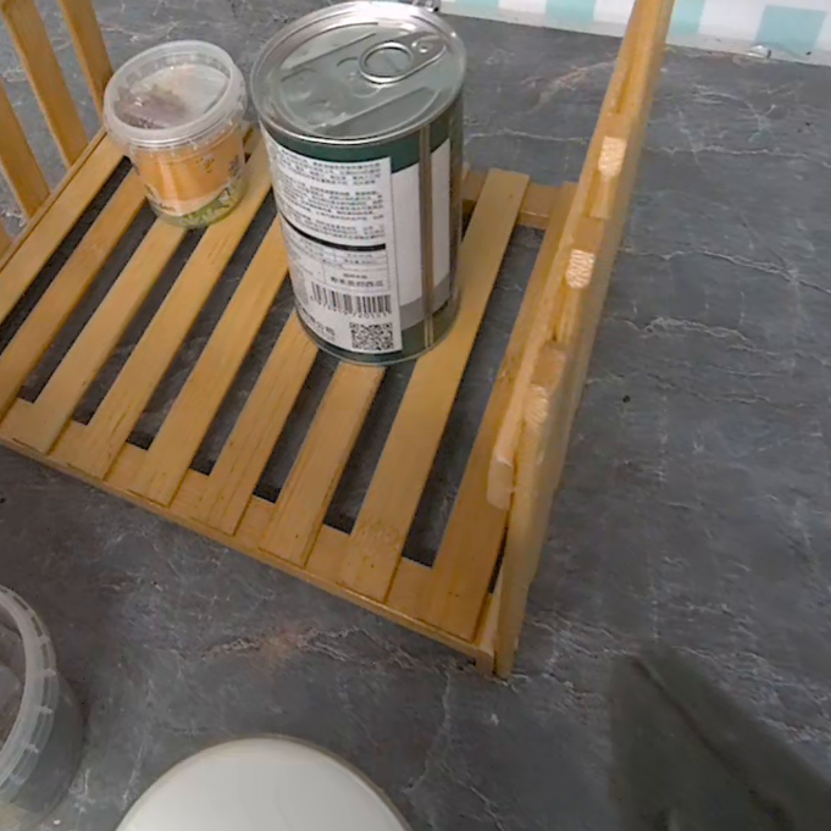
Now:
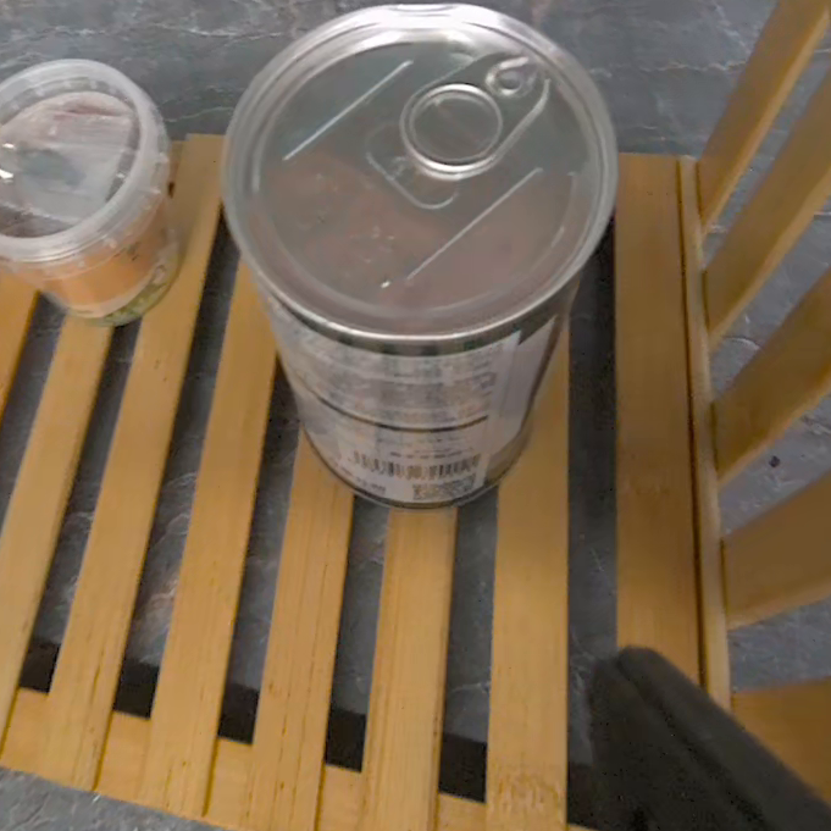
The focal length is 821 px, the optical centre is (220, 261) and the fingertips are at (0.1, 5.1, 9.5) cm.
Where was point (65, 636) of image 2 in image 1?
[104, 399]
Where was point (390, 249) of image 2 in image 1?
[334, 110]
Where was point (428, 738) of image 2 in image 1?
[324, 492]
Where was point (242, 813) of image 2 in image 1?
[192, 508]
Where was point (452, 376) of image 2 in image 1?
[353, 186]
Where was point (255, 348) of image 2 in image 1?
[271, 265]
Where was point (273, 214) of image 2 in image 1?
[277, 91]
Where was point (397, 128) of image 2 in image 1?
[356, 58]
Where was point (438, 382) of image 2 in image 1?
[345, 191]
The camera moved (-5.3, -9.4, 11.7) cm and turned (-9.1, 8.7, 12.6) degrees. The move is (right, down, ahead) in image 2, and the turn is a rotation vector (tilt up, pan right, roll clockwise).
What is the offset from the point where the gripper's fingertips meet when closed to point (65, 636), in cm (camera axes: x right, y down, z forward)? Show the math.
Same point in image 1: (104, 399)
Lens distortion: small
Corrected for the turn = (104, 399) rotated by (9.1, -8.7, -12.6) degrees = (-4, 306)
Shift in y = 306 - 636 = -330 px
Pixels from centre = 306 - 261 = 45 px
Depth = (focal length * move down - pixels from centre * move ahead) / shift = (821 * (-9.4) - 45 * 11.7) / (-330) = (-7717.4 - 526.5) / (-330) = -8243.9 / (-330) = 25.0 cm
Right of the camera: about -4.7 cm
Down from the camera: about 10.7 cm
From the fingertips = (right, down, depth) - fingertips = (-4.7, 10.7, 25.0) - (0.1, 5.1, 9.5) = (-4.8, 5.6, 15.5) cm
Between the fingers? no
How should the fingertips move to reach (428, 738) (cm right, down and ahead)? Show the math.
Same point in image 1: (324, 492)
Lens distortion: small
Corrected for the turn = (324, 492) rotated by (9.1, -8.7, -12.6) degrees = (230, 342)
Shift in y = 342 - 738 = -396 px
Pixels from centre = 342 - 261 = 81 px
Depth = (focal length * move down - pixels from centre * move ahead) / shift = (821 * (-9.4) - 81 * 11.7) / (-396) = (-7717.4 - 947.7) / (-396) = -8665.1 / (-396) = 21.9 cm
Right of the camera: about 5.6 cm
Down from the camera: about 11.9 cm
From the fingertips = (right, down, depth) - fingertips = (5.6, 11.9, 21.9) - (0.1, 5.1, 9.5) = (5.5, 6.8, 12.4) cm
Between the fingers? no
